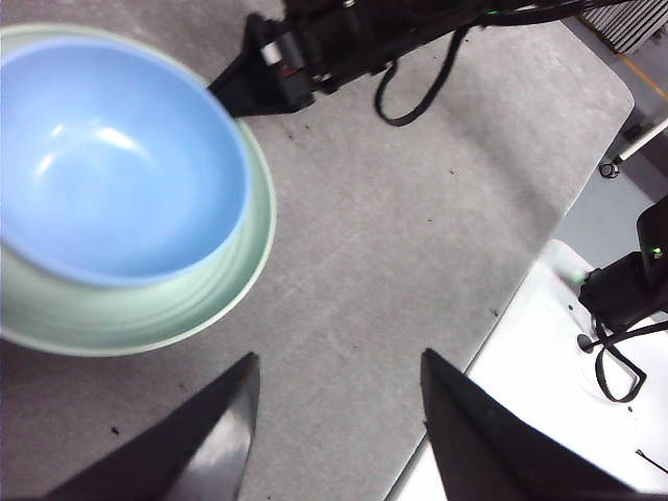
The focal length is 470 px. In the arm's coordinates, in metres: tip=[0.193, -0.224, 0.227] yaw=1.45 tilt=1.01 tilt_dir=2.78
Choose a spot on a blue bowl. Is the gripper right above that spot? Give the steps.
Blue bowl: at (126, 176)
Spot straight below the gripper: (221, 489)
Error right in the image ≈ -0.092 m
Error up in the image ≈ 0.162 m
Image right, in the arm's axes = (cos(yaw), sin(yaw)) = (cos(1.45), sin(1.45)) = (0.121, 0.993)
Image up, in the arm's axes = (-sin(yaw), cos(yaw)) = (-0.993, 0.121)
Move = error right × image right + error up × image up = -0.092 × (0.121, 0.993) + 0.162 × (-0.993, 0.121) = (-0.172, -0.072) m
Target = tip + move = (0.193, -0.224) + (-0.172, -0.072) = (0.021, -0.296) m
Length of the move = √((-0.172)² + (-0.072)²) = 0.186 m
Lined up (within 0.02 m)? 0.186 ≥ 0.02, so no
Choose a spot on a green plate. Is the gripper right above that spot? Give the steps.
Green plate: at (52, 313)
Spot straight below the gripper: (221, 489)
Error right in the image ≈ -0.106 m
Error up in the image ≈ 0.072 m
Image right, in the arm's axes = (cos(yaw), sin(yaw)) = (cos(1.45), sin(1.45)) = (0.121, 0.993)
Image up, in the arm's axes = (-sin(yaw), cos(yaw)) = (-0.993, 0.121)
Move = error right × image right + error up × image up = -0.106 × (0.121, 0.993) + 0.072 × (-0.993, 0.121) = (-0.084, -0.097) m
Target = tip + move = (0.193, -0.224) + (-0.084, -0.097) = (0.109, -0.321) m
Length of the move = √((-0.084)² + (-0.097)²) = 0.128 m
Lined up (within 0.02 m)? 0.128 ≥ 0.02, so no
